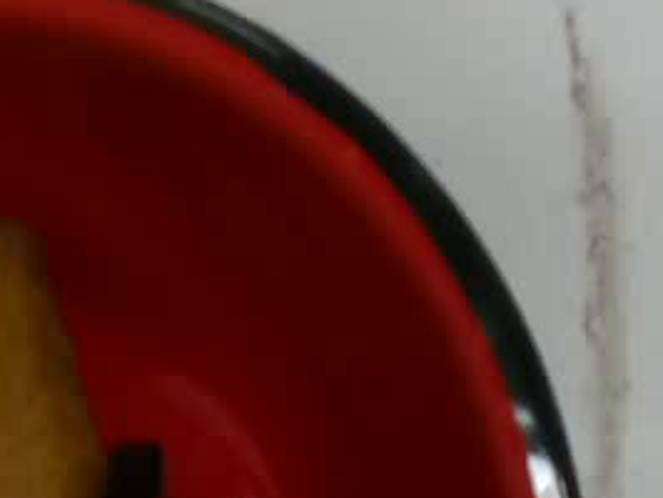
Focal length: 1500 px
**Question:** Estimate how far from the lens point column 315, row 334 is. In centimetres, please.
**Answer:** About 20.7 cm.

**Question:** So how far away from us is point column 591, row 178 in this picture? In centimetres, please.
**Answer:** About 22.3 cm.

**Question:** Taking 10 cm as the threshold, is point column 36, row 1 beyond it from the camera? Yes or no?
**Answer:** Yes.

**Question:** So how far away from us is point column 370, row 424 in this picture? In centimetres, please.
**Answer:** About 20.6 cm.

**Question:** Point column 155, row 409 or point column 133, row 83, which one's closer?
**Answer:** Point column 133, row 83.

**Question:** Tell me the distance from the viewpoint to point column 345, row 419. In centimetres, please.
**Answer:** About 21.1 cm.

